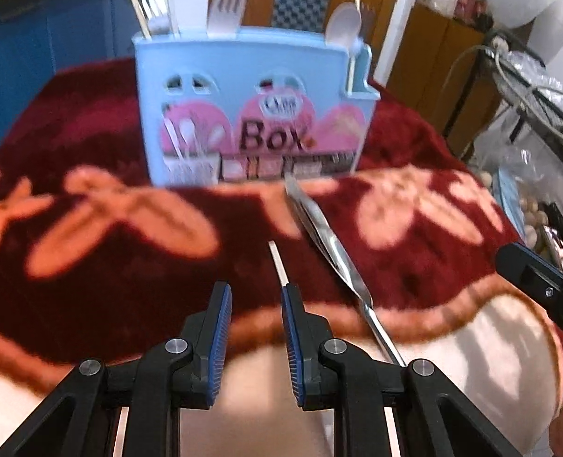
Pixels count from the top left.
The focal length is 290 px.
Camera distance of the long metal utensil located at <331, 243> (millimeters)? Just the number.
189
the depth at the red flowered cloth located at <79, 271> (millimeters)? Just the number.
145
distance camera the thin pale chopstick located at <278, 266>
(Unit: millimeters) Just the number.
171
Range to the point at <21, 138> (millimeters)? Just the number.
209
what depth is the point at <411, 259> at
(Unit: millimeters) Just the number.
200
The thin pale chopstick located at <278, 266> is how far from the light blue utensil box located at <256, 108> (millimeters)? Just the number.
105
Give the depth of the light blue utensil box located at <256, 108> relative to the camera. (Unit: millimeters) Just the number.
182
